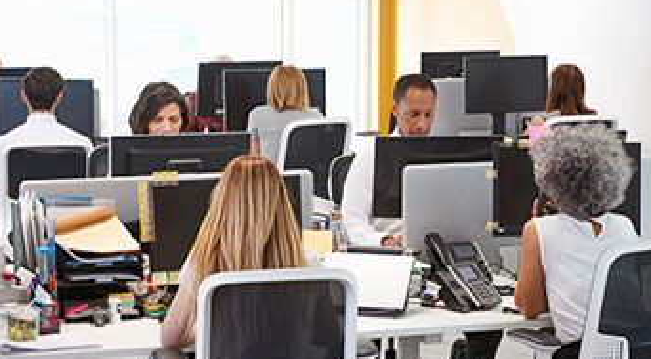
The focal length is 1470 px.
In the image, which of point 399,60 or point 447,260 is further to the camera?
point 399,60

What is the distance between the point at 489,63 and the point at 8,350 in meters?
5.17

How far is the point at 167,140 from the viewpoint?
551cm

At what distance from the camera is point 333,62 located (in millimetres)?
13141

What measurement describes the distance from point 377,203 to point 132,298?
1.24m

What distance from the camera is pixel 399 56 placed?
13.1 m

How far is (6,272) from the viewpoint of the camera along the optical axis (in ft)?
15.3

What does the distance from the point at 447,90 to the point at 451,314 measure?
4486 mm

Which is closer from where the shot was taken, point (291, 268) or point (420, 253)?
point (291, 268)

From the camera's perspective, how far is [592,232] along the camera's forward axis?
459 cm

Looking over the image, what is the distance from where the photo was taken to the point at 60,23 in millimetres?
12072

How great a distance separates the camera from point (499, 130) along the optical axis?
9.14 m

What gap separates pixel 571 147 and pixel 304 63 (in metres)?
8.59

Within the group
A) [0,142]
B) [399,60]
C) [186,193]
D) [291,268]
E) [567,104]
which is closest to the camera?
[291,268]

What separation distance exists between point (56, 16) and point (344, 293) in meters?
8.57

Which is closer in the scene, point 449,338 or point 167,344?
point 167,344

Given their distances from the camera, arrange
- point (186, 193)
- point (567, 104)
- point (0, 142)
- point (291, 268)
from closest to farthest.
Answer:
point (291, 268) → point (186, 193) → point (0, 142) → point (567, 104)

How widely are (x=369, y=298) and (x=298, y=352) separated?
2.61ft

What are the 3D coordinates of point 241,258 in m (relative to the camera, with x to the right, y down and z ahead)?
(-0.24, 0.22, 4.12)

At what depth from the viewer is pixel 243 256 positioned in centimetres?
412

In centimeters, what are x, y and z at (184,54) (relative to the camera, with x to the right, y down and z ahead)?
(-120, -106, 1253)

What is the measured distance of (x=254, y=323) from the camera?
390 cm

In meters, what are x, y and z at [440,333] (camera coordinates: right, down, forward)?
(0.36, 0.48, 4.62)
